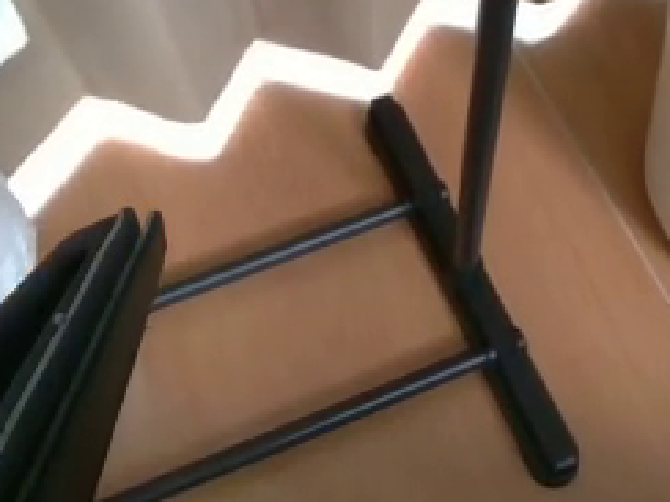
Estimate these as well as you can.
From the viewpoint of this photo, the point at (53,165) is 0.928 m away.
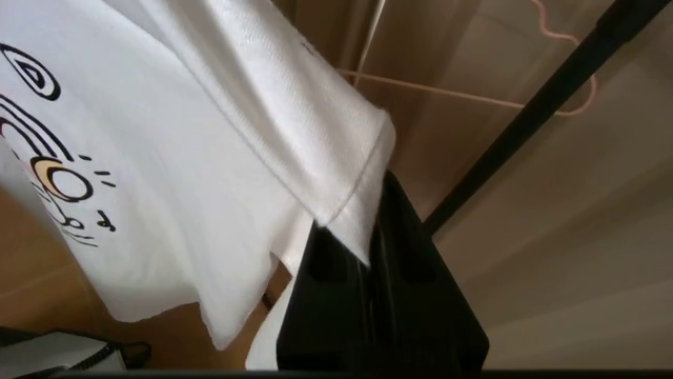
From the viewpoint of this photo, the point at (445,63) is 0.634 m away.
